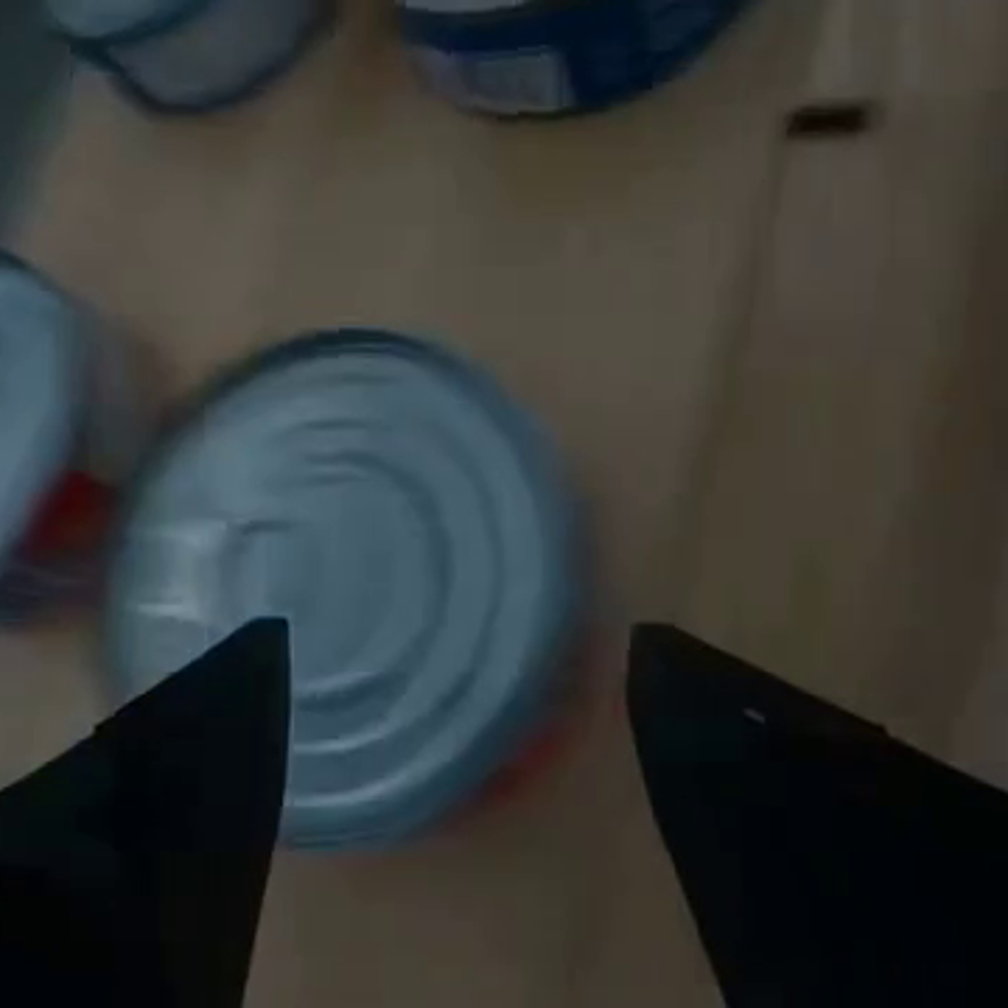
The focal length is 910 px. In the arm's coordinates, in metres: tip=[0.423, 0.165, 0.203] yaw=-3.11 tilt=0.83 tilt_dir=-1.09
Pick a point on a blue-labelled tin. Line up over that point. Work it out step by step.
Blue-labelled tin: pixel (547, 57)
Spot straight below the gripper: (536, 703)
Error right in the image ≈ 0.010 m
Error up in the image ≈ 0.121 m
Image right, in the arm's axes = (cos(yaw), sin(yaw)) = (cos(-3.11), sin(-3.11)) = (-1.000, -0.032)
Image up, in the arm's axes = (-sin(yaw), cos(yaw)) = (0.032, -1.000)
Move = error right · image right + error up · image up = 0.010 · (-1.000, -0.032) + 0.121 · (0.032, -1.000) = (-0.006, -0.121) m
Target = tip + move = (0.423, 0.165) + (-0.006, -0.121) = (0.417, 0.044) m
Distance to move = √((-0.006)² + (-0.121)²) = 0.121 m
Already lined up (within 0.02 m)? 0.121 ≥ 0.02, so no
